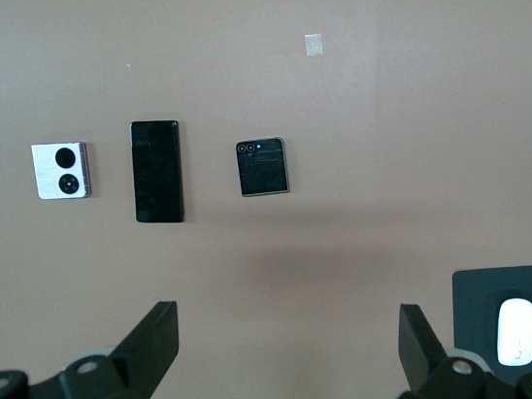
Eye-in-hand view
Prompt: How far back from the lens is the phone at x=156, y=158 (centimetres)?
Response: 57.0 cm.

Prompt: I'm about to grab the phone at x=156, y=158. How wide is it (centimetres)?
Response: 7.5 cm.

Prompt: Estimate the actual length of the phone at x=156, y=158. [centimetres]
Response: 15.7 cm.

